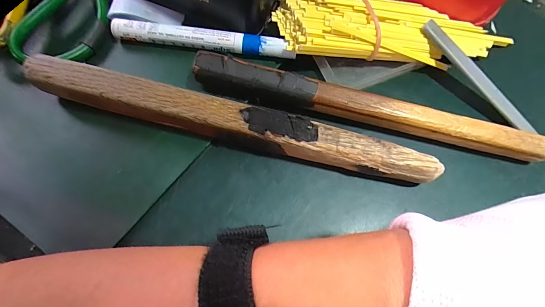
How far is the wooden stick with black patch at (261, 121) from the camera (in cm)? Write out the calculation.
Edges: (23, 70), (445, 172)
Physical size ≈ 29.3 cm
Size in pixels = √((445 − 23)² + (172 − 70)²) = 434 px
Focal length ≈ 300 px
Distance = focal length × physical size / size in pixels = 300 × 29.3 / 434 = 20.3 cm
